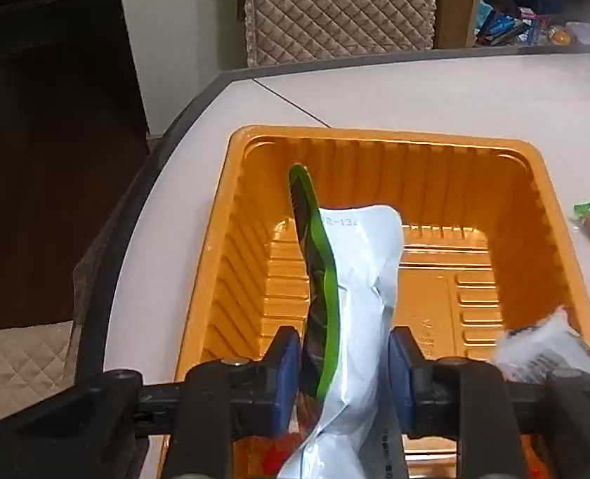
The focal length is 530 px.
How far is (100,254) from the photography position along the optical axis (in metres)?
0.376

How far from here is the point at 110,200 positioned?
1450 millimetres

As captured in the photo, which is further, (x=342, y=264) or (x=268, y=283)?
(x=268, y=283)

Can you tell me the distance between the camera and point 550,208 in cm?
30.2

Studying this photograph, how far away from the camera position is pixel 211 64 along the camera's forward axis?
1397 mm

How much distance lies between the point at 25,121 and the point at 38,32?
78.6cm

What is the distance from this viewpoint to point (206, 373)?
0.099 m

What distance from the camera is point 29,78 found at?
193.6 centimetres

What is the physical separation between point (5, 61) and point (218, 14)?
140.8 cm

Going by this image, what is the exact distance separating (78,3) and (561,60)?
255.8 centimetres

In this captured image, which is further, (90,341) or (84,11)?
(84,11)

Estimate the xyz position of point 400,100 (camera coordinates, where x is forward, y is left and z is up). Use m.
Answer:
(0.493, -0.102, 0.136)

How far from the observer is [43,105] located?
179.7cm

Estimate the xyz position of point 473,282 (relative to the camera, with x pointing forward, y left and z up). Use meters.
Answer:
(0.345, -0.122, -0.031)

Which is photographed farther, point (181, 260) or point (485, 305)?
point (181, 260)

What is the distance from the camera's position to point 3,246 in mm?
1349

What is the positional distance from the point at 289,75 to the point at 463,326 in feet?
1.054
